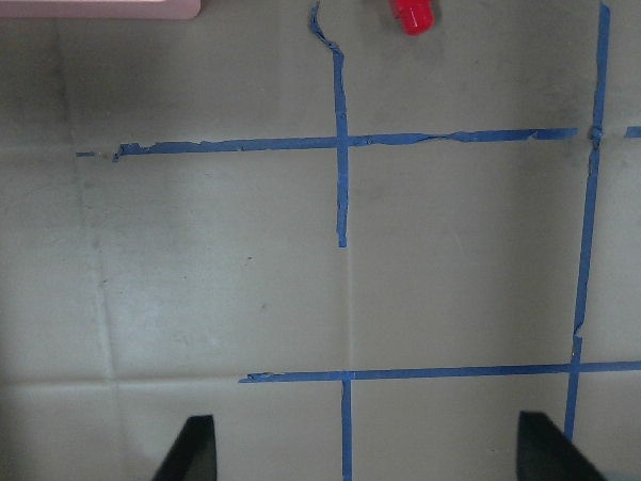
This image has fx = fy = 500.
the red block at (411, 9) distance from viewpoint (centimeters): 41.2
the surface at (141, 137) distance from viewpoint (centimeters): 46.7
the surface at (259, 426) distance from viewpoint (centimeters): 53.1
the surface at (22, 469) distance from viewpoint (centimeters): 54.6
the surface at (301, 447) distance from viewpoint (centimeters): 53.6
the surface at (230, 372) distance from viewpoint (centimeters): 51.8
